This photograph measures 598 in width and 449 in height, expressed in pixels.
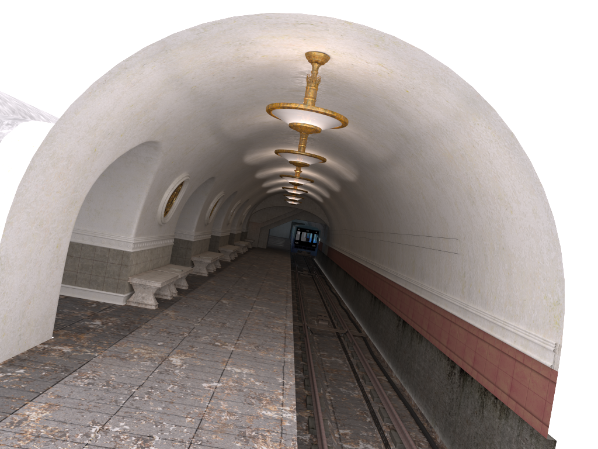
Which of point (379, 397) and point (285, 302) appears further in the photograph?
point (285, 302)

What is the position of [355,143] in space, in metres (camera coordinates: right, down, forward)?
(1.17, -1.67, 10.71)

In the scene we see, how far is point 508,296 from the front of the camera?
6405 mm

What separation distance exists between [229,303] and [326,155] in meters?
4.95

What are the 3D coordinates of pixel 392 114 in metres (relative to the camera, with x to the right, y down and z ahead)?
(1.35, -1.59, 7.50)

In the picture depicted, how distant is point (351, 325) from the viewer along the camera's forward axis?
17.3 meters

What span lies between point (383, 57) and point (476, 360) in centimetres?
427

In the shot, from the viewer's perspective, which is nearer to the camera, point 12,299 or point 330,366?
point 12,299

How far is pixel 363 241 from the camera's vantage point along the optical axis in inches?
746

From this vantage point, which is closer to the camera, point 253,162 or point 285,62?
point 285,62

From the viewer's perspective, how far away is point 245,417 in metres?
5.11

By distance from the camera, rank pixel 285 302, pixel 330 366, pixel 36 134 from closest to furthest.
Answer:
pixel 36 134 < pixel 330 366 < pixel 285 302

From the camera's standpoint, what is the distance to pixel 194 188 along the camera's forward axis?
12728mm

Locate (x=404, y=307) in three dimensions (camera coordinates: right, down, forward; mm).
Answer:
(2366, 1855, 11625)

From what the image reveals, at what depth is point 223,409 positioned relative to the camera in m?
5.21

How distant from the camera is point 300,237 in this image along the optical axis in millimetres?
43111

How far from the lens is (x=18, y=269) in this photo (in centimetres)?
547

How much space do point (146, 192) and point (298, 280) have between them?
57.8 feet

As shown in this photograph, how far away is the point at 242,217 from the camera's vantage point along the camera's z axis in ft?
93.5

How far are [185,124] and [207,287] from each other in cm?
603

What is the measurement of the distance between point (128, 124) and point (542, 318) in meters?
5.35

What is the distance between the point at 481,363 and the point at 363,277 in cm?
1106

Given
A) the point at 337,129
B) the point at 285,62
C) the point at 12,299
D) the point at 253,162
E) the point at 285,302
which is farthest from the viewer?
the point at 253,162
